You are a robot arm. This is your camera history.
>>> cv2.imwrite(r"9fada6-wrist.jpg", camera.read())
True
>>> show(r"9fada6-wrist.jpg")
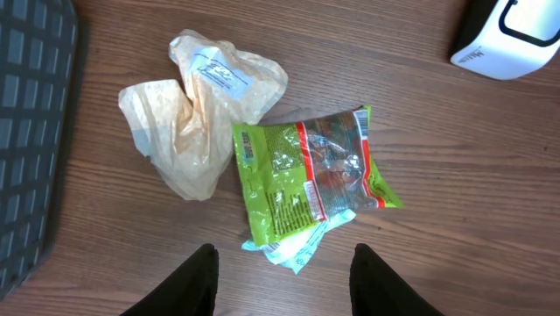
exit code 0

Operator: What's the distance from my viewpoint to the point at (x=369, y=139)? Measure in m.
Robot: around 0.375 m
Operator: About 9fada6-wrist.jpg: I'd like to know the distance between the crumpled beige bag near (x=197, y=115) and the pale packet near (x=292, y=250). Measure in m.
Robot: around 0.189 m
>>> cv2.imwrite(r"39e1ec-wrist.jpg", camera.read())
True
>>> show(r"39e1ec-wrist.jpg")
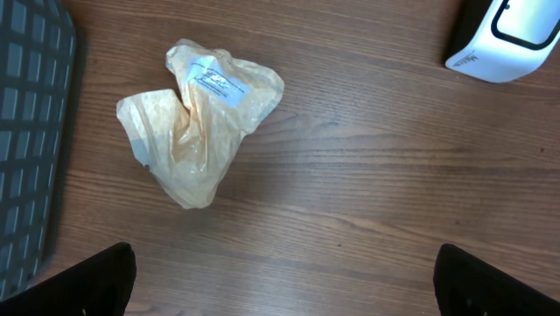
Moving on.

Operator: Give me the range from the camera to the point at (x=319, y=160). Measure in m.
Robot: around 0.376 m
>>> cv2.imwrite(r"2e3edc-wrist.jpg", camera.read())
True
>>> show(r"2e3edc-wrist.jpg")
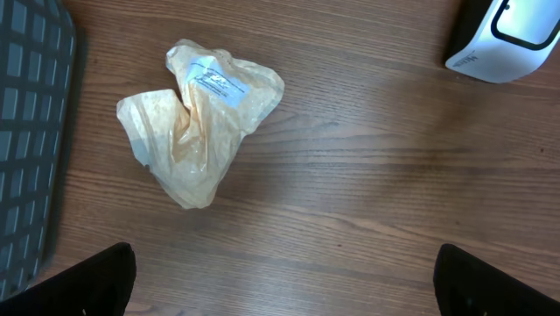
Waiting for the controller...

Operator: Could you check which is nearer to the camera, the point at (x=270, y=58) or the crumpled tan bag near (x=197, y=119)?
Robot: the crumpled tan bag near (x=197, y=119)
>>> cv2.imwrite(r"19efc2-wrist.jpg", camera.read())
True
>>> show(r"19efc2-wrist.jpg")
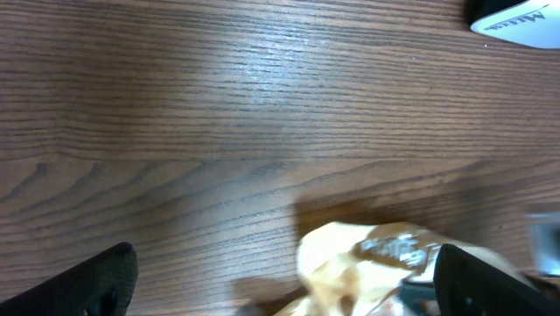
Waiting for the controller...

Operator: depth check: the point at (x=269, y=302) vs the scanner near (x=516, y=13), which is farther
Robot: the point at (x=269, y=302)
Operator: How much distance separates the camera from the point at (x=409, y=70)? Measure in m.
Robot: around 0.201 m
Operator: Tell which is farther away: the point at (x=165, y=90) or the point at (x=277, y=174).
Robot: the point at (x=277, y=174)
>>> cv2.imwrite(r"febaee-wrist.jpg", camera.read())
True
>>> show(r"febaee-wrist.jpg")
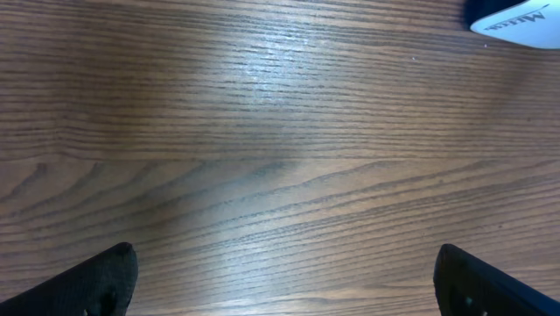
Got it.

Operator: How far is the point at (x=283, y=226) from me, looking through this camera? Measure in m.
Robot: around 0.219 m
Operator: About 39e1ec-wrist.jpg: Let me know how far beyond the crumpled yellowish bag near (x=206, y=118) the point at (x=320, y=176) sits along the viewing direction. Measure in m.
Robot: around 0.062 m
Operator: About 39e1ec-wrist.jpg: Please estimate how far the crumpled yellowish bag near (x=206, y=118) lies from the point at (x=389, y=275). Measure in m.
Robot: around 0.322 m
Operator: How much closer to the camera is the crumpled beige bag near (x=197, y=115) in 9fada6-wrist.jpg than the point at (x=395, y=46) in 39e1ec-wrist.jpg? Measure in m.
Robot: 0.069 m
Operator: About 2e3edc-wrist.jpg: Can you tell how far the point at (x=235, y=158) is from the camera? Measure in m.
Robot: around 0.371 m
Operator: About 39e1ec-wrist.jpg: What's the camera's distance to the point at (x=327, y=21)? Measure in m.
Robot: around 0.364 m
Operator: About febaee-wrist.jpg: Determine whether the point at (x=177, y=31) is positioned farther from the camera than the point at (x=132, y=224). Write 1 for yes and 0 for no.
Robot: 0
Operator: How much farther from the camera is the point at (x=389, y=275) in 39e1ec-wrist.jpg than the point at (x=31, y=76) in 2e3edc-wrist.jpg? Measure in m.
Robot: 0.130 m
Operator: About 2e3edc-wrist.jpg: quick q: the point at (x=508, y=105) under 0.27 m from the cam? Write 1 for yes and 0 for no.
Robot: 0
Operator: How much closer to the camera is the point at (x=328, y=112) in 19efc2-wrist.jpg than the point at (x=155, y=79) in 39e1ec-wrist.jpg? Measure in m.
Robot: 0.159 m
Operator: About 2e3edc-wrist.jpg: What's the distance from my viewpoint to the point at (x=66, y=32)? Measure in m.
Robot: around 0.307 m
